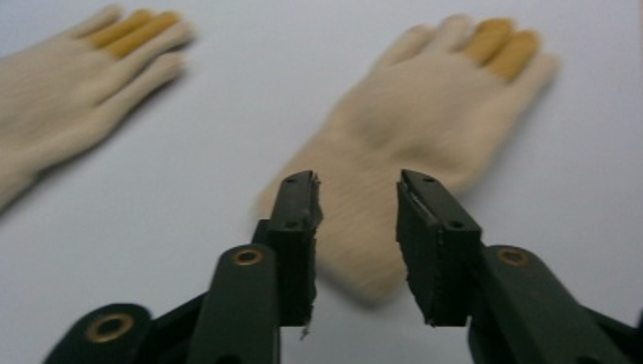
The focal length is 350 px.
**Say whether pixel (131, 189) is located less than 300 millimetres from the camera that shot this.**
Yes

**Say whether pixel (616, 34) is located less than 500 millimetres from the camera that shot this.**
Yes

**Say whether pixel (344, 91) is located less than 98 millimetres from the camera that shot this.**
No

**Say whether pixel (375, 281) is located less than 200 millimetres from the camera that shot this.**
Yes

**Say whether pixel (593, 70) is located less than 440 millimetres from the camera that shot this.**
Yes

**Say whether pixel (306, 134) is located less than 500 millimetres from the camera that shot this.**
Yes

